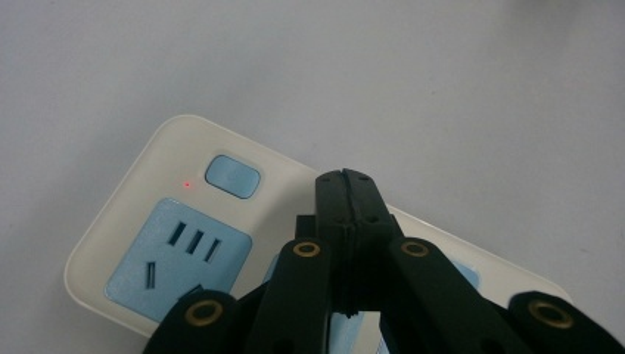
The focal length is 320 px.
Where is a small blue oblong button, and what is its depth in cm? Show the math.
Location: (230, 174)
Endpoints: (209, 165), (255, 188)
Size in pixels = sqrt((255 - 209)^2 + (188 - 165)^2) = 51 px
Actual size ≈ 1.8 cm
Distance = focal length * actual size / size in pixels = 320 * 1.8 / 51 = 11.3 cm
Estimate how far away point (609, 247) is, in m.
0.158
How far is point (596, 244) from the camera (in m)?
0.158
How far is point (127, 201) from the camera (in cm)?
10.6
